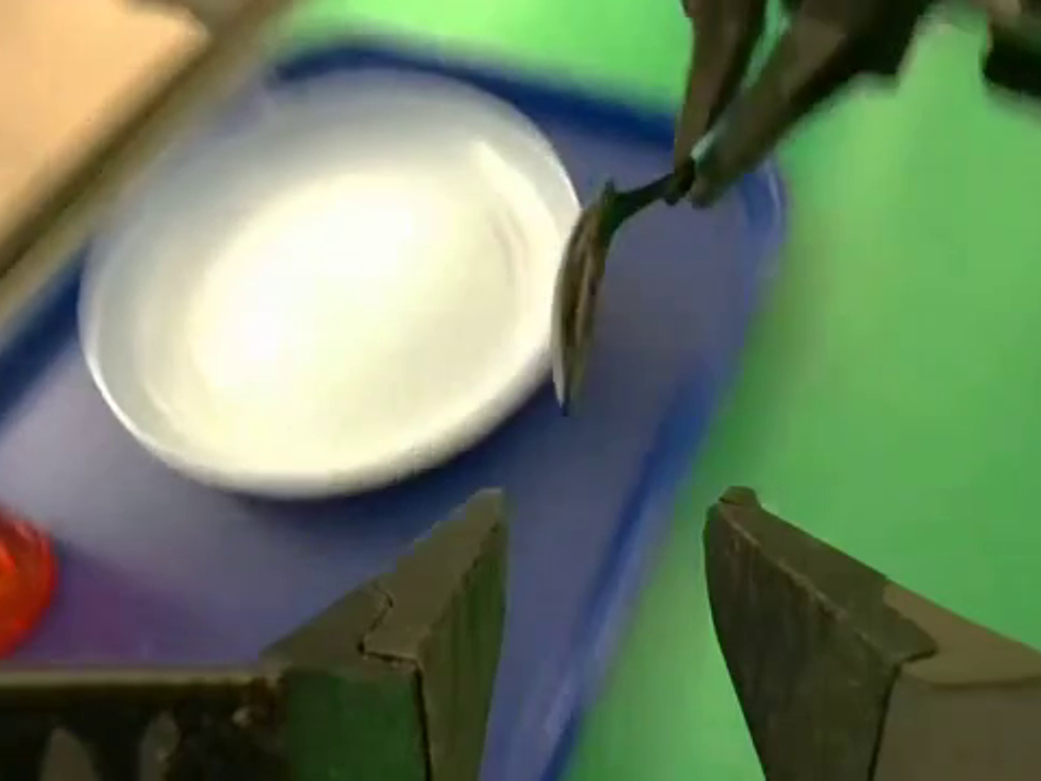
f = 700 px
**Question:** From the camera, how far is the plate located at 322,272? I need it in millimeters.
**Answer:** 385

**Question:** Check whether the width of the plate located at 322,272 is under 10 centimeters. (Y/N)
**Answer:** N

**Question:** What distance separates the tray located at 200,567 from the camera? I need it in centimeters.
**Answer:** 32.2

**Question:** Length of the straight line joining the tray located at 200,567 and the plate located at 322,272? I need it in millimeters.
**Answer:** 164

